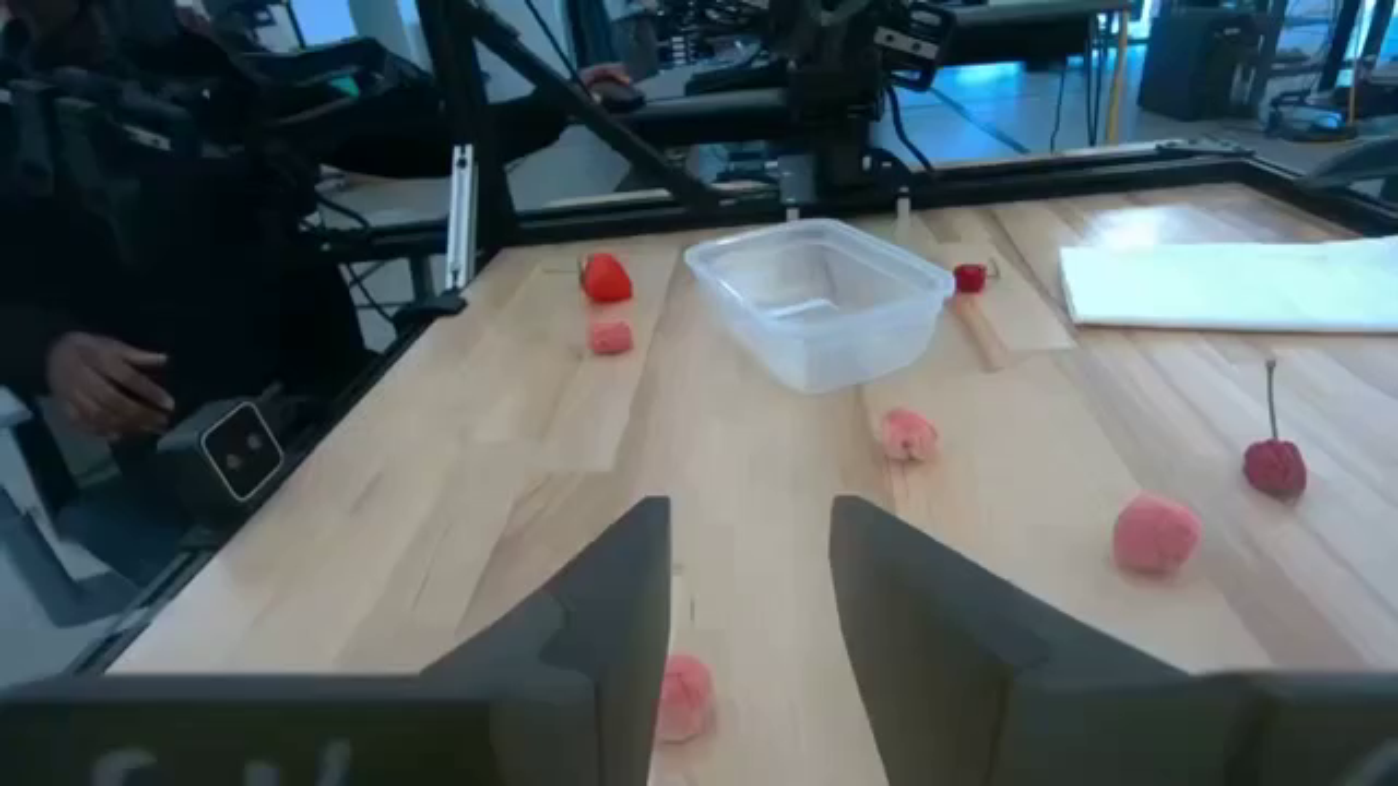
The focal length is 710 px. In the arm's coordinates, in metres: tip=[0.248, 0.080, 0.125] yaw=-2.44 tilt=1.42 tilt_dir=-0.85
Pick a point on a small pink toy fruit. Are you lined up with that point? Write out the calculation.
Small pink toy fruit: pixel (686, 697)
Going straight down, the gripper lands: below the picture
Offset right in the picture ≈ -0.032 m
Offset up in the picture ≈ 0.075 m
Picture right, in the arm's axes = (cos(yaw), sin(yaw)) = (cos(-2.44), sin(-2.44)) = (-0.764, -0.645)
Picture up, in the arm's axes = (-sin(yaw), cos(yaw)) = (0.645, -0.764)
Move = offset right × picture right + offset up × picture up = -0.032 × (-0.764, -0.645) + 0.075 × (0.645, -0.764) = (0.073, -0.037) m
Target = tip + move = (0.248, 0.080) + (0.073, -0.037) = (0.321, 0.043) m
Distance to move = √(0.073² + (-0.037)²) = 0.082 m
Lined up (within 0.02 m)? 0.082 ≥ 0.02, so no
